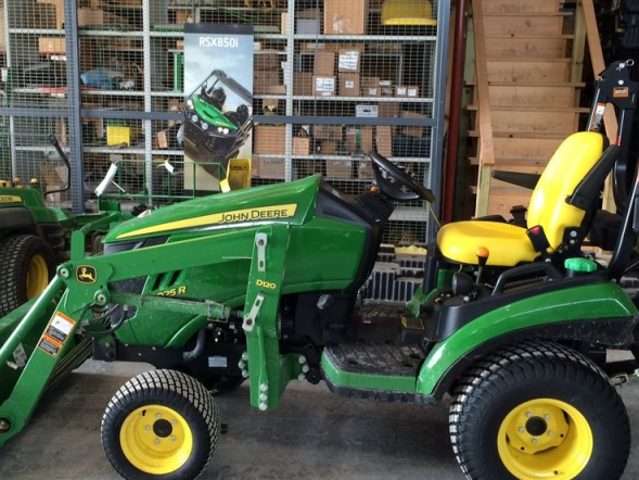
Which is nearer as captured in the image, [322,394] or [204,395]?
[204,395]

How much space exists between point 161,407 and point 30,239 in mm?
2701

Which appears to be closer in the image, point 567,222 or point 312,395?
point 567,222

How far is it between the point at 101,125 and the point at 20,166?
3.04ft

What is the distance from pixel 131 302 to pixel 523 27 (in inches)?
247

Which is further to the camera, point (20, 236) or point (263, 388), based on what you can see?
point (20, 236)

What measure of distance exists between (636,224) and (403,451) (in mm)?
1319

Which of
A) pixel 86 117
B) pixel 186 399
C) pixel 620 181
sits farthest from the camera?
pixel 86 117

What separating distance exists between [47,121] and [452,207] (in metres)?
4.12

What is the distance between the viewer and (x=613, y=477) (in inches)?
106

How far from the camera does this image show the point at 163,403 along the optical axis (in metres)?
2.80

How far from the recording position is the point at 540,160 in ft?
23.5

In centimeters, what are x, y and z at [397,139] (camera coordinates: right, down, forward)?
(71, -91, 698)

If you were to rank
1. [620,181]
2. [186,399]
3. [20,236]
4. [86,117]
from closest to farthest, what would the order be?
[186,399] → [620,181] → [20,236] → [86,117]

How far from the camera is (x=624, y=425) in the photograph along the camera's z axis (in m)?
2.68

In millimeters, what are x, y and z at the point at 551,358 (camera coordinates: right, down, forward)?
(810, 416, 2693)

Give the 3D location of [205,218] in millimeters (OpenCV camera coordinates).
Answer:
(-444, -82, 2938)

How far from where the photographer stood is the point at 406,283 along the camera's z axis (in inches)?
184

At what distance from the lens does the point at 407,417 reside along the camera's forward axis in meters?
3.60

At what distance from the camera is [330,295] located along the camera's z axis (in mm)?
3015

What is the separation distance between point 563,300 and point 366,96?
4496mm

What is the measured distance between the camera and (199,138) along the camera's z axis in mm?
6813

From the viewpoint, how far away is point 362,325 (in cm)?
317
